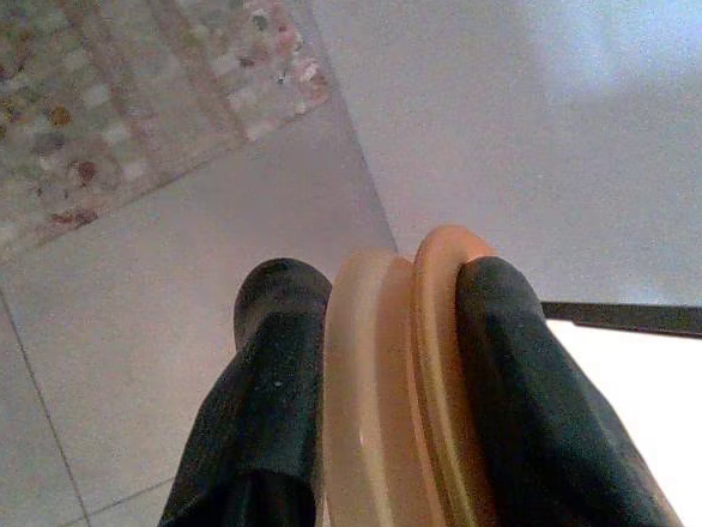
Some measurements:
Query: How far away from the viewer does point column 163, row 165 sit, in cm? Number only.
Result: 63.9
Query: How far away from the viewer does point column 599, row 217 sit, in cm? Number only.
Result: 29.4
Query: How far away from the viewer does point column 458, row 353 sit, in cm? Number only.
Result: 7.2
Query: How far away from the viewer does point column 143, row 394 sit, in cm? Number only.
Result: 63.8
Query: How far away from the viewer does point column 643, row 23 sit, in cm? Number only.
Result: 22.1
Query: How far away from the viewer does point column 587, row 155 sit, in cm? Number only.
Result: 28.4
